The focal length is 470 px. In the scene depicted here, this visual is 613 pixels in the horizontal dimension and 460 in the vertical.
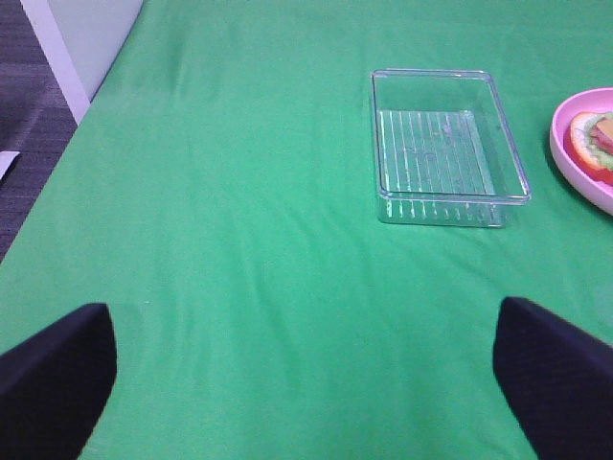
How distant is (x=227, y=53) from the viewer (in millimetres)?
646

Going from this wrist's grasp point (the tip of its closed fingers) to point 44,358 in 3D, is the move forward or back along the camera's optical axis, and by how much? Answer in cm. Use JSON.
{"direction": "back", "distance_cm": 3.1}

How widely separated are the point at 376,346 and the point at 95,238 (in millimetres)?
274

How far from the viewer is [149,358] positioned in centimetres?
37.0

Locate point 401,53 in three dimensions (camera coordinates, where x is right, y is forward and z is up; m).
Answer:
(0.133, 0.650, 0.213)

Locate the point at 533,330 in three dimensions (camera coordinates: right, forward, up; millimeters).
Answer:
(50, 104, -26)

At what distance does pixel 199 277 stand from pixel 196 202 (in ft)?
0.290

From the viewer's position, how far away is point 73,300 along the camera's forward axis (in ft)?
1.319

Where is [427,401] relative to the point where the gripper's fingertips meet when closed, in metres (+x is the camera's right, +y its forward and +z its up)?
(0.091, 0.231, -0.110)

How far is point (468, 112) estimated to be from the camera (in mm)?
565

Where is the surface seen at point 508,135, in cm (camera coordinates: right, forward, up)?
(20.3, 47.4, 7.3)

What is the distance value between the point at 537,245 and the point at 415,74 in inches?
9.06

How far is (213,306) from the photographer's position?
0.399 m

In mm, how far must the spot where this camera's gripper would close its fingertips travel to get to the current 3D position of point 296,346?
268

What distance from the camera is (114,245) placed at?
0.439 meters

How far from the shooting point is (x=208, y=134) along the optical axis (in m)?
0.539

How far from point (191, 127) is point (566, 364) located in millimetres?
504

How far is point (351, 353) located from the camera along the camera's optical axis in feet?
1.228

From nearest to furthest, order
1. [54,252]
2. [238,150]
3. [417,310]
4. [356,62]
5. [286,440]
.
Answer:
[286,440] → [417,310] → [54,252] → [238,150] → [356,62]

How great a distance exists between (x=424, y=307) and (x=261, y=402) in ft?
0.506

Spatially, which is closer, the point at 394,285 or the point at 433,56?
the point at 394,285

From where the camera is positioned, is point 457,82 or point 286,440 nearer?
point 286,440

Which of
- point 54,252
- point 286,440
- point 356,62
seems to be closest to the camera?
point 286,440

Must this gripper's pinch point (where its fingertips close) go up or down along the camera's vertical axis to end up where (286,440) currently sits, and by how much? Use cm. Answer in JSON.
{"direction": "down", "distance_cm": 13.0}

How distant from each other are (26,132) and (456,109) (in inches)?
63.08

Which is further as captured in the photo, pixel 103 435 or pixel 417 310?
pixel 417 310

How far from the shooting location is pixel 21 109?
1749 millimetres
